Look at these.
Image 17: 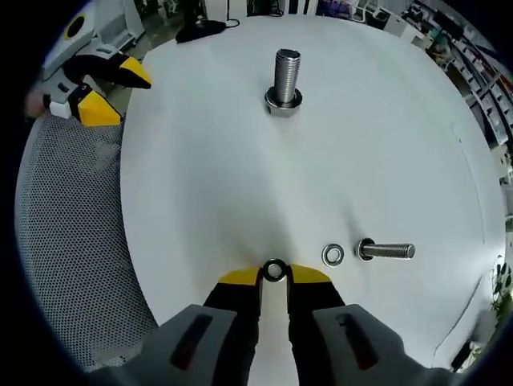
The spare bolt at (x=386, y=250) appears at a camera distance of 8.8 cm.
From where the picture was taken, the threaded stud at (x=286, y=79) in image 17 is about 11.9 cm away.
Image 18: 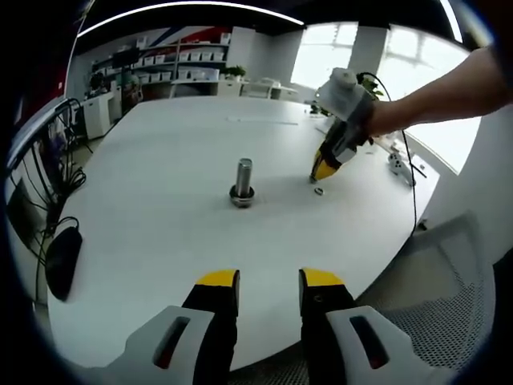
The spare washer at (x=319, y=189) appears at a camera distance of 31.8 cm.
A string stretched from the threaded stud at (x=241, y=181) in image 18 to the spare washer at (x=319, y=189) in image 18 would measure 16.5 cm.
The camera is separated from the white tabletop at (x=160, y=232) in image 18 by 18.4 cm.
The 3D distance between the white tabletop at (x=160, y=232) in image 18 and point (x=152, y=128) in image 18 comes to 41.4 cm.
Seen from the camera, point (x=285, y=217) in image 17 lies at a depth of 13.5 cm.
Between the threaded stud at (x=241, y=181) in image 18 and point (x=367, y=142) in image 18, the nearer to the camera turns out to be the threaded stud at (x=241, y=181) in image 18.
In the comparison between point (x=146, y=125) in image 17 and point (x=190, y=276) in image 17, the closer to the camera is point (x=190, y=276) in image 17.
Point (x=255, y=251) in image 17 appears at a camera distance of 12.8 cm.
